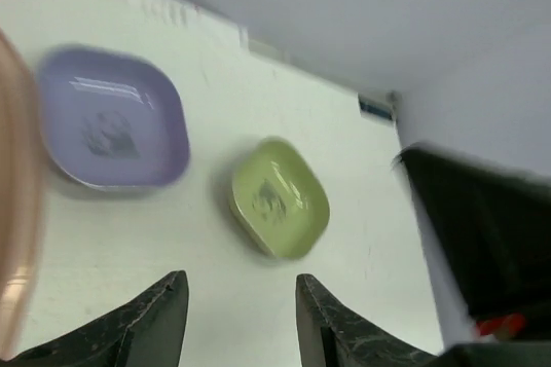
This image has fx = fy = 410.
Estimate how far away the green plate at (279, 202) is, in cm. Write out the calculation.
Physical size ≈ 13.9 cm
Opposite edges: (247, 159), (313, 245)
Size in pixels = √((313 - 247)² + (245 - 159)²) = 108 px
Distance = focal length · physical size / size in pixels = 410 · 13.9 / 108 = 52.8 cm
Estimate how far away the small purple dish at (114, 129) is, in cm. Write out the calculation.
Physical size ≈ 13.4 cm
Opposite edges: (106, 53), (121, 188)
Size in pixels = √((121 - 106)² + (188 - 53)²) = 136 px
Distance = focal length · physical size / size in pixels = 410 · 13.4 / 136 = 40.4 cm
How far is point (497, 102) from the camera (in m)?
0.713
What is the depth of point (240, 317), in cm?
46.3
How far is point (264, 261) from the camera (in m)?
0.506
